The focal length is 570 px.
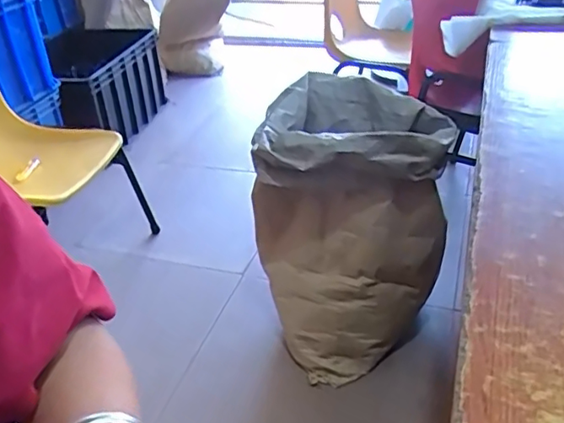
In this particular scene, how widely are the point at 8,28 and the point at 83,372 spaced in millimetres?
1446

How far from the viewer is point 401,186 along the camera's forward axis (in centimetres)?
95.1

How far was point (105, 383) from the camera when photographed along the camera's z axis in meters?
0.312

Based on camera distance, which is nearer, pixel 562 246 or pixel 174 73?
pixel 562 246

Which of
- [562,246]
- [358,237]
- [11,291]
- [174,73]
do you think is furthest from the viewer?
[174,73]

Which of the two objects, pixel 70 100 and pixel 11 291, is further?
pixel 70 100

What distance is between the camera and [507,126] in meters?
0.632

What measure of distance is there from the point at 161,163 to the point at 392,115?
931 millimetres

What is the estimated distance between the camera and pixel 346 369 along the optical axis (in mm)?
1083

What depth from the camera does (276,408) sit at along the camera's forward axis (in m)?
1.068

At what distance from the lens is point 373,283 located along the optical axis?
1019mm

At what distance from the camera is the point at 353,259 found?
3.325 ft

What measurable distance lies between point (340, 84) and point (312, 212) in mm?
261

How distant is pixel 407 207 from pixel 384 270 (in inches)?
4.70

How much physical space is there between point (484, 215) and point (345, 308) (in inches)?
23.00

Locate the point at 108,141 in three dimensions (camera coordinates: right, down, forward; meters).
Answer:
(-0.407, -0.163, 1.330)

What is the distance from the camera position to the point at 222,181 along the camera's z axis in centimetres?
176.2

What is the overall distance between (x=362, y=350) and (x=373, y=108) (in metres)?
0.460

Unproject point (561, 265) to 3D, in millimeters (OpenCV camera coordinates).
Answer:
(213, 42, 433)

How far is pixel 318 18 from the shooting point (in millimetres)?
2513

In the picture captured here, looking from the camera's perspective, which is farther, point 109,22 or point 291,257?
point 109,22

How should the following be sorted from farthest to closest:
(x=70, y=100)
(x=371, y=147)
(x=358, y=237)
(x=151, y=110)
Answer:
(x=151, y=110) → (x=70, y=100) → (x=358, y=237) → (x=371, y=147)

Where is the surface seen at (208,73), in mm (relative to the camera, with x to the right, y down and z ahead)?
(-310, -583, 2400)
